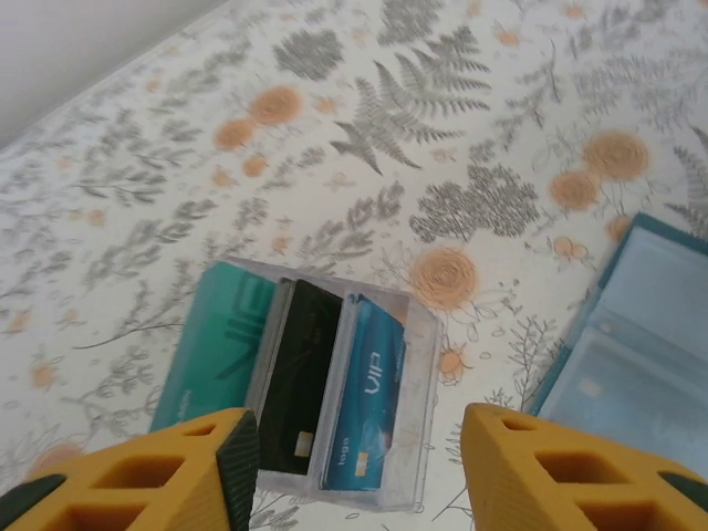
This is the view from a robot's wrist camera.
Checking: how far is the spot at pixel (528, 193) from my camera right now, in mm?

~290 mm

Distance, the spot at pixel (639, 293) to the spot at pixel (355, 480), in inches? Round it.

~7 in

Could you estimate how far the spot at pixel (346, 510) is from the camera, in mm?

~231 mm

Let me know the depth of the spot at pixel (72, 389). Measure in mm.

~277 mm

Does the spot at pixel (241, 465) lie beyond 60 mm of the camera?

yes

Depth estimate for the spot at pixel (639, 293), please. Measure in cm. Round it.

~25 cm

